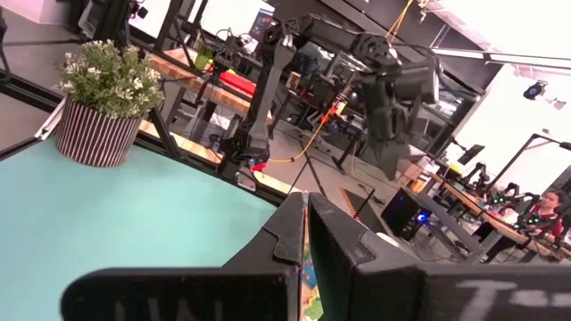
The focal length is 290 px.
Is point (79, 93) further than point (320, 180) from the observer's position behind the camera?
No

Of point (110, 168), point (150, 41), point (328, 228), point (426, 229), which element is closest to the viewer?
point (328, 228)

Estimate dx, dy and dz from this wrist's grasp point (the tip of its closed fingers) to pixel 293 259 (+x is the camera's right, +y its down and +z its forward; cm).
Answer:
(-0.8, 0.3, -4.7)

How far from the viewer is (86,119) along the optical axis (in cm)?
50.5

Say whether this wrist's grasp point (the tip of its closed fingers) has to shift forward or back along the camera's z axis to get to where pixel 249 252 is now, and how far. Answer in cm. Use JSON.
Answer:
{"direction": "back", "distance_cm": 4.4}

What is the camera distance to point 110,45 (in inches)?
20.58

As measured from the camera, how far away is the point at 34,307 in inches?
11.89

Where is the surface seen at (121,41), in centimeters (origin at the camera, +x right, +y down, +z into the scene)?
(-34.7, -25.5, 61.7)

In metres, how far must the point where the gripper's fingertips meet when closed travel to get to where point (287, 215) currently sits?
0.027

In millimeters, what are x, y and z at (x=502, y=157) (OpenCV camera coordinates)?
(3018, -36, 3954)

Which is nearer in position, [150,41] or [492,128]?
[150,41]

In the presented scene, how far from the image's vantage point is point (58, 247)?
370mm

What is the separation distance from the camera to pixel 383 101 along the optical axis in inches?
20.80

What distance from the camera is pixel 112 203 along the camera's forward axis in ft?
1.591

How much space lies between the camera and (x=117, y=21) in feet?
2.011

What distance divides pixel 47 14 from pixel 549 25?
595.3 cm

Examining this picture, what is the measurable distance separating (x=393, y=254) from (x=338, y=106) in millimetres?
4629

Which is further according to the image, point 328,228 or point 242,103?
point 242,103

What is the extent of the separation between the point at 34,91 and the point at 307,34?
611 mm

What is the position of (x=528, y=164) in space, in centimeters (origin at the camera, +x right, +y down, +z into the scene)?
(290.4, 5.4, 339.9)

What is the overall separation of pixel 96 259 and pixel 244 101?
59.98 inches

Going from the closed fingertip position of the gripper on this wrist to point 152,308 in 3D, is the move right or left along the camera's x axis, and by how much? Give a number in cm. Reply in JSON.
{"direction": "left", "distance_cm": 2.7}

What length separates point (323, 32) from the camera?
62.6 centimetres

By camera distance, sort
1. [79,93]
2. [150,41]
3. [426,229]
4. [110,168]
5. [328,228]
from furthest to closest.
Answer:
[426,229], [150,41], [110,168], [79,93], [328,228]

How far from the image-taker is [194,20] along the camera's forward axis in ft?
7.929

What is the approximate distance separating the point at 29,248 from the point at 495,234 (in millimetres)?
3474

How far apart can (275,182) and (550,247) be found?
11.102ft
